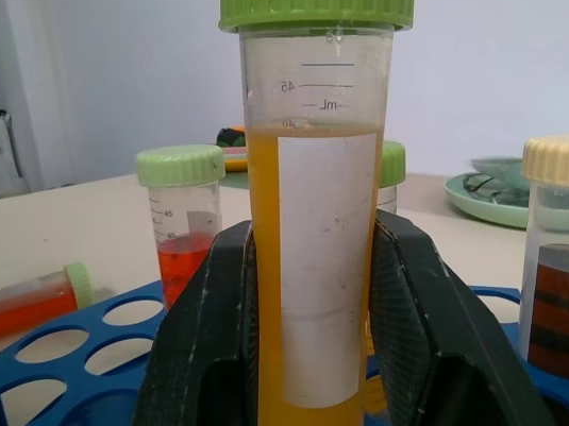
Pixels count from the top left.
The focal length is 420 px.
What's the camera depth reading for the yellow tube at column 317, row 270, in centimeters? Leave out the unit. 8
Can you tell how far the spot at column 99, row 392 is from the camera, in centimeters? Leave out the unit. 14
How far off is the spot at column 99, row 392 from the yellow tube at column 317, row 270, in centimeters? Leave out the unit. 10
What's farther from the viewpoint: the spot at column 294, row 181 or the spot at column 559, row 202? spot at column 559, row 202
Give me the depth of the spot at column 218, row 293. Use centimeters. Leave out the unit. 7
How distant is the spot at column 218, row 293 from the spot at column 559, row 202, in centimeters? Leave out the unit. 12
